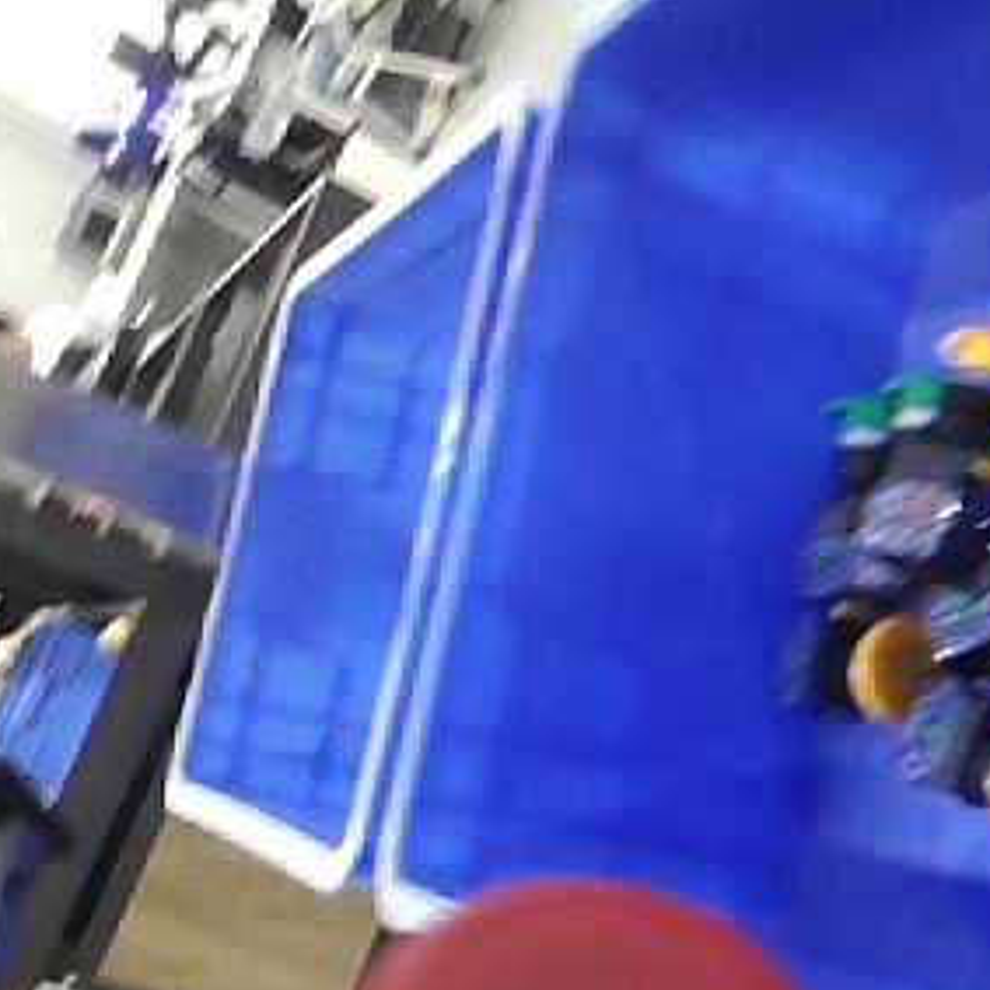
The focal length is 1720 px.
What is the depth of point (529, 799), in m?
0.620
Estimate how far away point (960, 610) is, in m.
0.561
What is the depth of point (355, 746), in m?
1.055
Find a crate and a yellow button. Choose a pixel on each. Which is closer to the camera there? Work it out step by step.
Crate: at (376, 351), depth ≈ 103.5 cm
Yellow button: at (890, 666), depth ≈ 58.9 cm
Depths: 58.9 < 103.5
Answer: yellow button
